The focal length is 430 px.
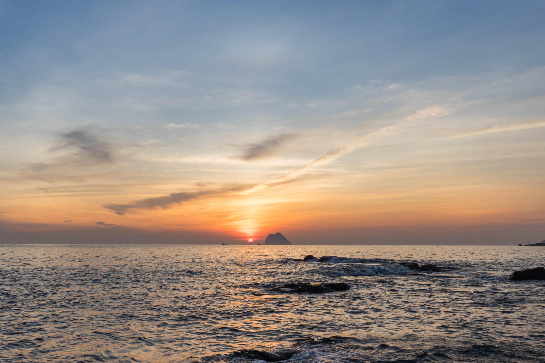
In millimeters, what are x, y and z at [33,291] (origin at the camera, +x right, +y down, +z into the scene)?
(-17128, 8042, 29040)

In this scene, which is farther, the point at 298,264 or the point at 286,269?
the point at 298,264

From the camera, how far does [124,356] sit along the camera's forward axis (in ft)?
41.1

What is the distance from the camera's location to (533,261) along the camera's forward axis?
7435 cm

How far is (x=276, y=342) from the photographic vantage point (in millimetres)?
15135

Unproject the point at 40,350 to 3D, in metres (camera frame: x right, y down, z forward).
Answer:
(-7.68, 5.62, 13.15)

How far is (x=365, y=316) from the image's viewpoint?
2060cm

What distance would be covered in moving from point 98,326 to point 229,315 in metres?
6.45

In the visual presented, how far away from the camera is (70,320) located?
18463 mm

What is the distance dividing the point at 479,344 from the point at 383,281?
25.6m

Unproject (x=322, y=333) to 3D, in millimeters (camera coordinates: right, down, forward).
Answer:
(1934, 6179, 16598)

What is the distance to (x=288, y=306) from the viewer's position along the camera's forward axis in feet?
81.2

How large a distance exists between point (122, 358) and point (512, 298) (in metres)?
23.5

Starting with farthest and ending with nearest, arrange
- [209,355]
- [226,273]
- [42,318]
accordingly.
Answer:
1. [226,273]
2. [42,318]
3. [209,355]

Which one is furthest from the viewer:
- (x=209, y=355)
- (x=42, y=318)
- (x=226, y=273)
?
(x=226, y=273)

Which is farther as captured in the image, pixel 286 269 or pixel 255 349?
pixel 286 269

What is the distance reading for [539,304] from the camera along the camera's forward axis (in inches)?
936

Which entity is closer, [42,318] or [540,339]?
[540,339]

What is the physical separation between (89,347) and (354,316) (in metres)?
12.2

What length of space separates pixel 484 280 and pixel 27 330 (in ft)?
119

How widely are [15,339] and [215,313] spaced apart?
376 inches

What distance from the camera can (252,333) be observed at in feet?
54.8

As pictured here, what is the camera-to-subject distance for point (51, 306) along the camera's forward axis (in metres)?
22.7
